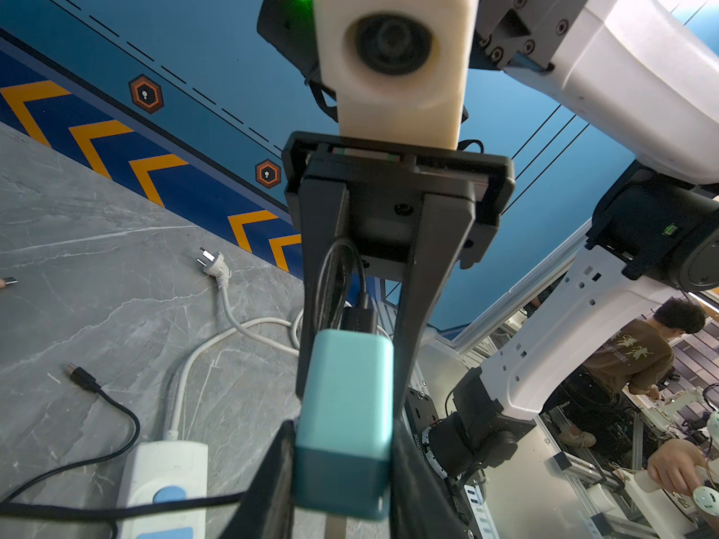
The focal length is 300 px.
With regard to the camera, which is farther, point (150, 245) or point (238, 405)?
point (150, 245)

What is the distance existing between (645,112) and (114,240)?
1.653ft

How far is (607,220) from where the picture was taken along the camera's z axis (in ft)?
1.016

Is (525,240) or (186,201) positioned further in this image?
(525,240)

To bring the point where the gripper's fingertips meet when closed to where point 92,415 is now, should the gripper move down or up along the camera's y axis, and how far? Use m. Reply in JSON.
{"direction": "down", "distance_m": 0.058}

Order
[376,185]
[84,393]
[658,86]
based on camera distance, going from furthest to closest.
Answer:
[84,393] → [658,86] → [376,185]

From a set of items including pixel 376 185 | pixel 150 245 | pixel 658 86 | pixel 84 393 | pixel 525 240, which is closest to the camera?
pixel 376 185

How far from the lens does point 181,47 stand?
0.400m

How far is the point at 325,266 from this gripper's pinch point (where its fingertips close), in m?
0.055

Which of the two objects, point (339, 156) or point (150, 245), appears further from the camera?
point (150, 245)

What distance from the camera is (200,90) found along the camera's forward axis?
0.430 meters

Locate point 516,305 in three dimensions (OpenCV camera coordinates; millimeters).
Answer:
(378, 81, 754)

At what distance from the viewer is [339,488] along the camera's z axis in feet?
0.259

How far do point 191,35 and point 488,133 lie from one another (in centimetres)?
48.5

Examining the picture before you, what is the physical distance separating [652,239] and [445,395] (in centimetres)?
43.3

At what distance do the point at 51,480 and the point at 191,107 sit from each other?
44.0 centimetres

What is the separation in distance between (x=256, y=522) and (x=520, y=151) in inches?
25.69

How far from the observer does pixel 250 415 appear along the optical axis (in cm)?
31.2

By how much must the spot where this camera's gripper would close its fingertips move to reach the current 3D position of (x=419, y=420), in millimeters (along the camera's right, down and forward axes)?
(99, 174, 390)

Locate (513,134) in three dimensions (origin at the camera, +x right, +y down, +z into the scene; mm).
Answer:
(275, -227, 554)

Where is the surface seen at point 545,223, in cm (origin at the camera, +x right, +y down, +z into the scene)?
(39.8, -9.4, 67.0)

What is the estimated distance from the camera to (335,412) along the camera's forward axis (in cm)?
8.5

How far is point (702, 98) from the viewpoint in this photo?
0.209m

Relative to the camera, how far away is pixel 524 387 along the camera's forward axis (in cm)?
35.8

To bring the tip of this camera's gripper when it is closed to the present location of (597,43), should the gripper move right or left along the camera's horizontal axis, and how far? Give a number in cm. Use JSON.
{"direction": "right", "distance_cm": 14.1}

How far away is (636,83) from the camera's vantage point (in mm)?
197

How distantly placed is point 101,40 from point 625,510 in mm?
1305
